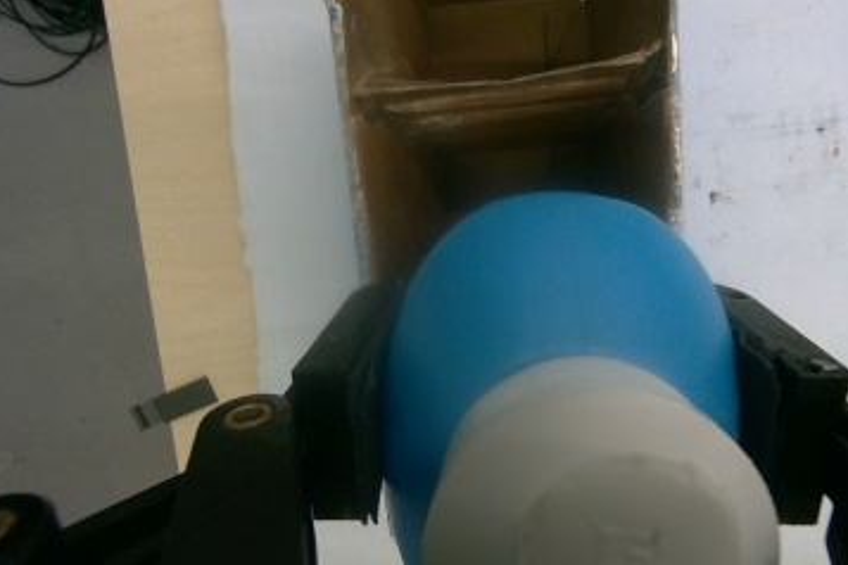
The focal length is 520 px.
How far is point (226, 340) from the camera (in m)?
0.36
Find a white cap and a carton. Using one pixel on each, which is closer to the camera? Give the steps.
White cap: at (597, 475), depth ≈ 5.0 cm
Carton: at (485, 124), depth ≈ 23.6 cm
Depths: 5.0 < 23.6
Closer: white cap
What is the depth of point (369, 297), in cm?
9.8
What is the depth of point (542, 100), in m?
0.20
